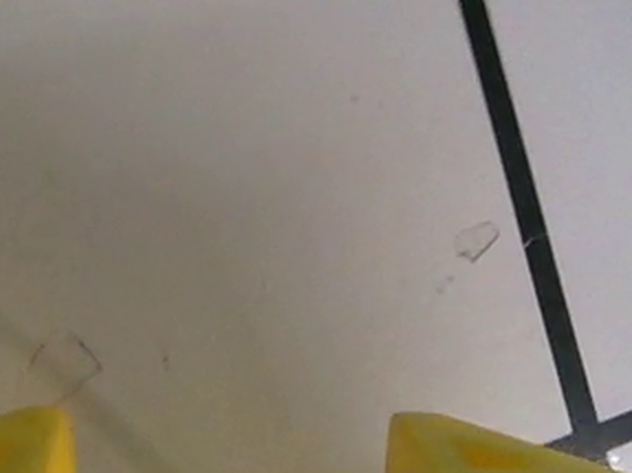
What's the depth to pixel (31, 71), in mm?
97 millimetres.
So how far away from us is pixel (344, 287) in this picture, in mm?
111 millimetres.
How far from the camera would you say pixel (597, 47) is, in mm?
120 millimetres.
